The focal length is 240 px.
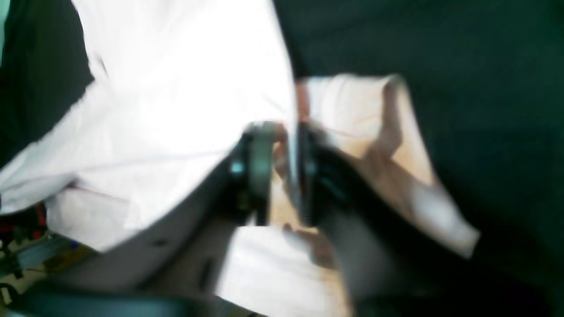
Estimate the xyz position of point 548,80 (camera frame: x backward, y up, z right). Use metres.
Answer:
(-0.091, 0.030, 0.103)

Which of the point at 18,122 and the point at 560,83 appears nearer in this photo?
the point at 560,83

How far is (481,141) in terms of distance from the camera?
0.352ft

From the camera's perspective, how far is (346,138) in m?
0.126

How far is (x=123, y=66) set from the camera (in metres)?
0.219

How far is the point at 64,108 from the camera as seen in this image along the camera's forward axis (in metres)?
0.333

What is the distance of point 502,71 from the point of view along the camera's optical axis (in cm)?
9.8

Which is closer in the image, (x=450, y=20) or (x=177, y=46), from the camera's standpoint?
(x=450, y=20)

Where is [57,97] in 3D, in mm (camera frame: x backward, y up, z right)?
(-336, 87, -316)

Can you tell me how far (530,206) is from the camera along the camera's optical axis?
10.4 cm

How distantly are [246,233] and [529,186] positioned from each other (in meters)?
0.176

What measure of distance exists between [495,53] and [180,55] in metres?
0.184

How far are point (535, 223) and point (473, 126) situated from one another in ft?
0.167

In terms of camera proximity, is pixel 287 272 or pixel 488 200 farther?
pixel 287 272

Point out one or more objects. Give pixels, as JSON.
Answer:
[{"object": "shirt", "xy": [177, 88]}]

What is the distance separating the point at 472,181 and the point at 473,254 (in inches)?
1.54

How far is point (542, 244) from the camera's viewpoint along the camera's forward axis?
10.5cm

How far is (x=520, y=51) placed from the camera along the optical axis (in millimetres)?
94
